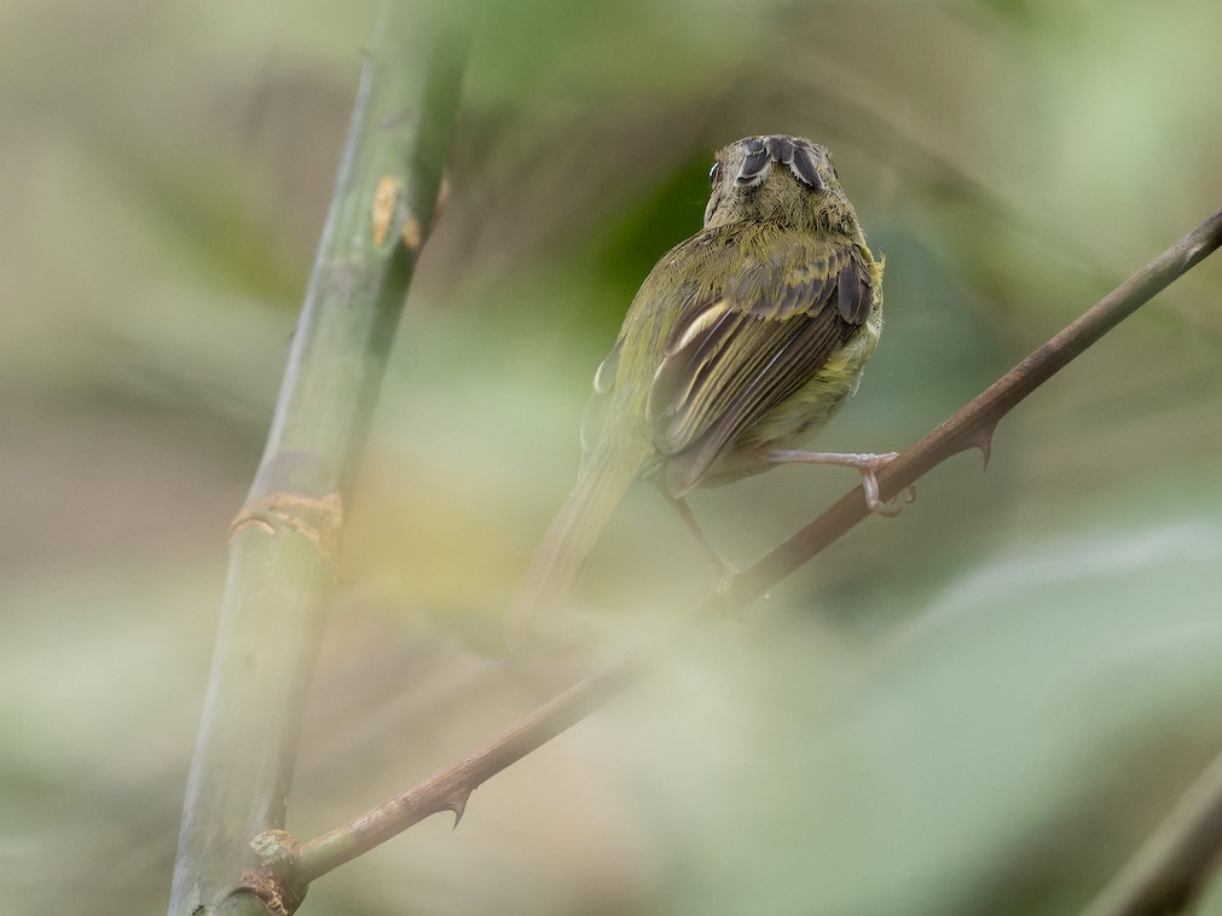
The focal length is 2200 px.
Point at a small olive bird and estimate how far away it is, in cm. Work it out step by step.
Location: (725, 353)
Edges: (525, 635), (839, 183)
Size in the image = sqrt((839 - 525)**2 + (635 - 183)**2) = 550 px
Physical size ~ 8.6 cm
Distance = focal length * physical size / size in the image = 2200 * 8.6 / 550 = 34.4 cm
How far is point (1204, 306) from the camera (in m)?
0.332
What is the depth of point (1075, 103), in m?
0.324
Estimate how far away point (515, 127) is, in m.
0.343
